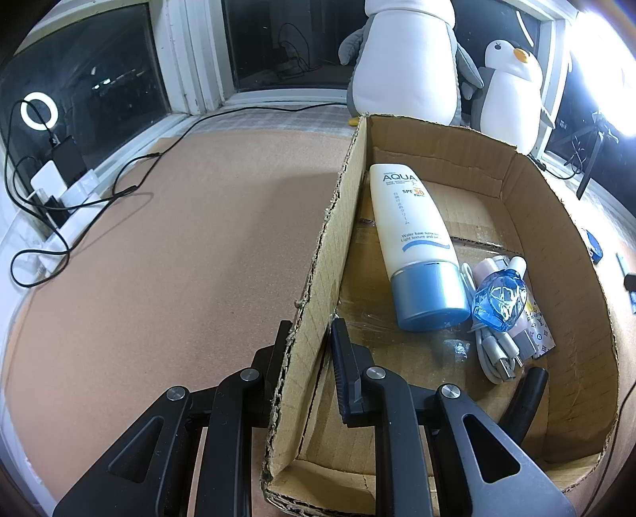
the surface at (160, 259) depth - 17.7 cm
point-to-point distance the surface at (363, 282)–the surface at (160, 259) - 16.3 cm
depth of the surface at (385, 196) - 16.2 cm
